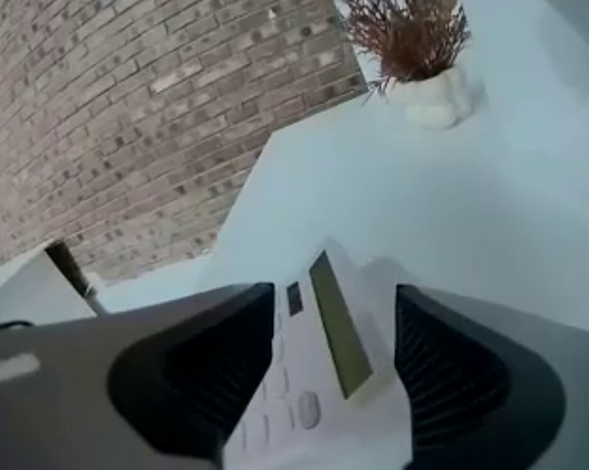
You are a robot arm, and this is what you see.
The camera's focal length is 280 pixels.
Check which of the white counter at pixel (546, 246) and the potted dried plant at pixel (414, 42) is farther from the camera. Looks like the potted dried plant.
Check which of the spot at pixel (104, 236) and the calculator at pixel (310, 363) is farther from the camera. It's the spot at pixel (104, 236).
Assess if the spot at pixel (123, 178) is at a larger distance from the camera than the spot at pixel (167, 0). yes
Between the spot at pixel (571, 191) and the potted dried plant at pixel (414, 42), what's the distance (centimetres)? The distance is about 26.7 cm.
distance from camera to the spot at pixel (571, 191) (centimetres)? About 15.0 cm.
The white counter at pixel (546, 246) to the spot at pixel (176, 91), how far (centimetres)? My estimate is 117.6 cm.
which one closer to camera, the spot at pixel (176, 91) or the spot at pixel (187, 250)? The spot at pixel (176, 91), I think.
